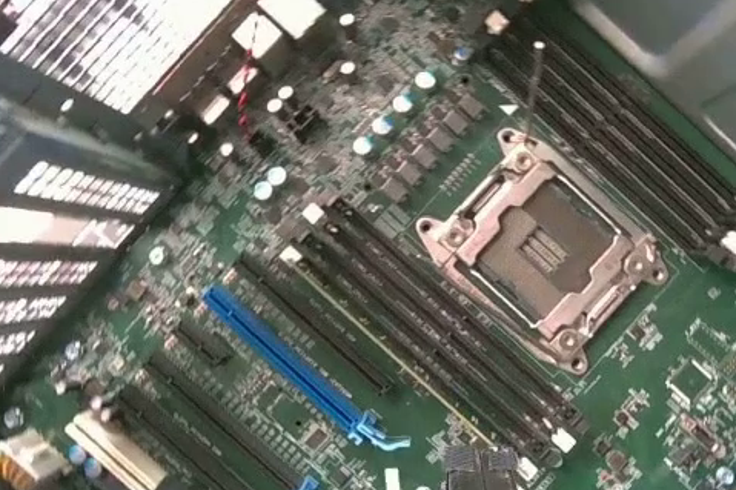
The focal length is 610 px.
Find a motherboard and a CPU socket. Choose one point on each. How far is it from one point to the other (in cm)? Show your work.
Motherboard: pixel (452, 237), depth ≈ 27.4 cm
CPU socket: pixel (537, 246), depth ≈ 27.8 cm
Gap across the image ≈ 3.9 cm
Depth gap = 27.8 − 27.4 = 0.4 cm
Total distance = √(gap across the image² + depth gap²) = √(3.9² + 0.4²) = 3.9 cm
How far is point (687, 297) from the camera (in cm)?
28.1
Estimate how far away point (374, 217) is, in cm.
27.8
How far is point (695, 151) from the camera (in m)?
0.28
